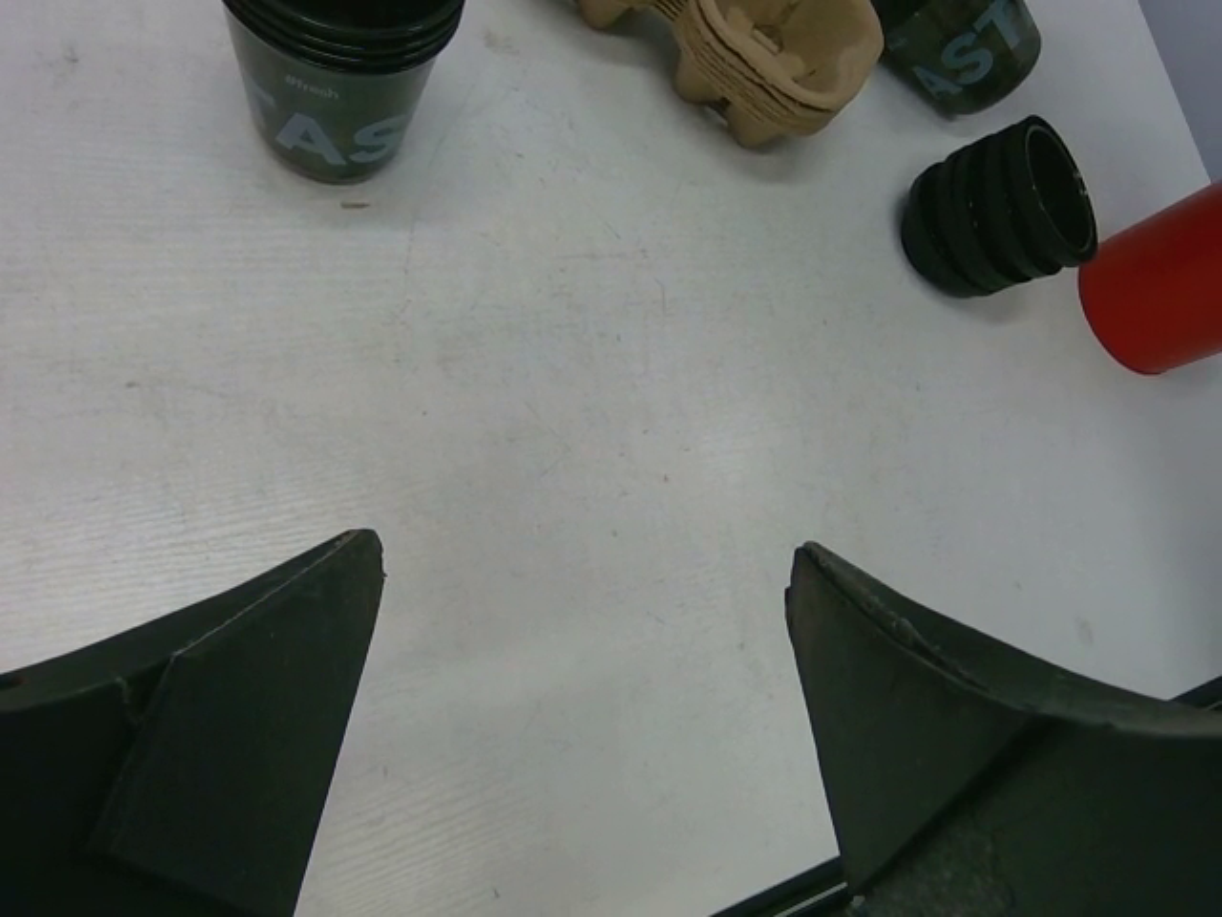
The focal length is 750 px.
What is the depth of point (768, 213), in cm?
43.7
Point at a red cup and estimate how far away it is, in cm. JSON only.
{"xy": [1152, 287], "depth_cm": 49.1}
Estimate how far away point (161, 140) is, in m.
0.32
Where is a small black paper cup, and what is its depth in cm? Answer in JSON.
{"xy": [333, 67], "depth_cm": 25.4}
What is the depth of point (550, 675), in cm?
32.5
